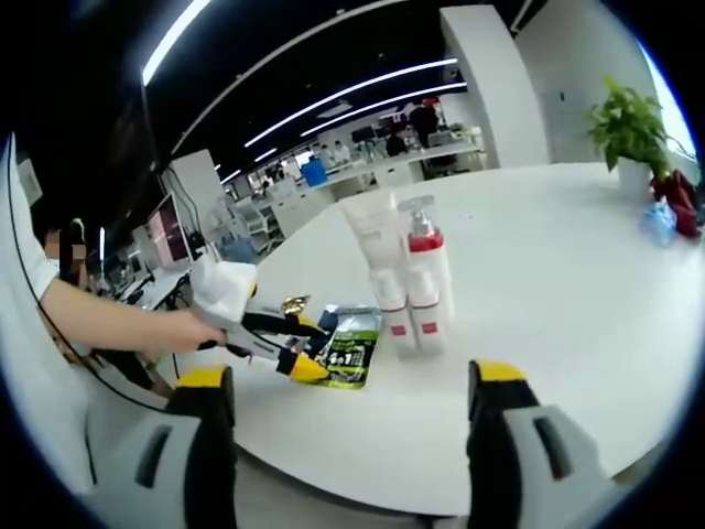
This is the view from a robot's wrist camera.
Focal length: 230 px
<question>Depth reading at pixel (444, 150)?</question>
<answer>I'd estimate 2.278 meters.</answer>
<question>Pixel (345, 357) vs pixel (234, 359), which is nearer the lens?</question>
<answer>Pixel (345, 357), it seems.</answer>
<question>Say how much deeper pixel (340, 118) sits than pixel (262, 213).</question>
<answer>1.404 meters, approximately.</answer>
<question>Which is nearer to us in this shot, pixel (408, 407) or pixel (329, 313)?</question>
<answer>Pixel (408, 407), it seems.</answer>
<question>how far is pixel (444, 150) from pixel (408, 407) in real life</question>
<answer>2.731 meters</answer>
<question>How much is the distance from pixel (329, 313) to pixel (234, 359)?</question>
<answer>That's roughly 0.202 meters.</answer>
